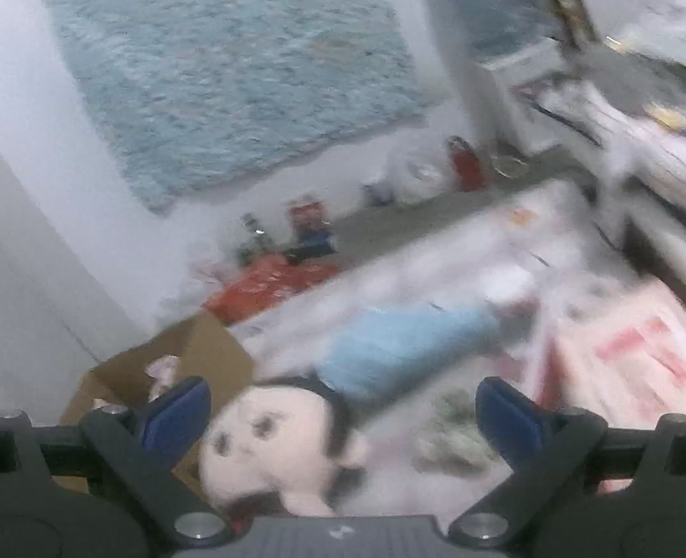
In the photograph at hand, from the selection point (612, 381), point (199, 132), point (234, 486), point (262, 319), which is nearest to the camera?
point (612, 381)

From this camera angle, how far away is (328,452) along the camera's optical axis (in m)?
0.41

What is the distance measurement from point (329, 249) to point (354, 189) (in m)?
0.31

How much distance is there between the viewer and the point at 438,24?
1.59m

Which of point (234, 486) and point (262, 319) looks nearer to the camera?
point (234, 486)

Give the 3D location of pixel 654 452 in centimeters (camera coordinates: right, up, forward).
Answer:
(5.4, -3.1, 6.8)

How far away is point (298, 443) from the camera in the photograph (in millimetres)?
398

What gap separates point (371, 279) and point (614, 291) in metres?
0.35

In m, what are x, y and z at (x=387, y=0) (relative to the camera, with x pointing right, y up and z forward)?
(0.162, 1.006, 1.543)

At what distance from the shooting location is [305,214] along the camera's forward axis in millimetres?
1991

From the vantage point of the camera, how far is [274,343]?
714 millimetres

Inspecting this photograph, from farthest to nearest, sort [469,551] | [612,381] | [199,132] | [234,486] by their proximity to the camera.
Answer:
1. [199,132]
2. [234,486]
3. [612,381]
4. [469,551]

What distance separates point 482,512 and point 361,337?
0.43m

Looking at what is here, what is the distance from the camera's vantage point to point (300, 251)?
1876 mm

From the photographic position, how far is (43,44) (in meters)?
1.61

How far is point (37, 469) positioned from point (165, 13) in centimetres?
193.2

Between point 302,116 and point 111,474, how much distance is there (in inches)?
72.49

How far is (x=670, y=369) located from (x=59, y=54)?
7.281 feet

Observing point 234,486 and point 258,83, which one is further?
point 258,83

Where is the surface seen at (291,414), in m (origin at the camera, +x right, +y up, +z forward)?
(-0.046, -0.120, 0.420)

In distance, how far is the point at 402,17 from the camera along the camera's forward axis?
1.58m

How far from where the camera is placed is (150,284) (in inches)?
69.69

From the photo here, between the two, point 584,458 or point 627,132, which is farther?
point 627,132
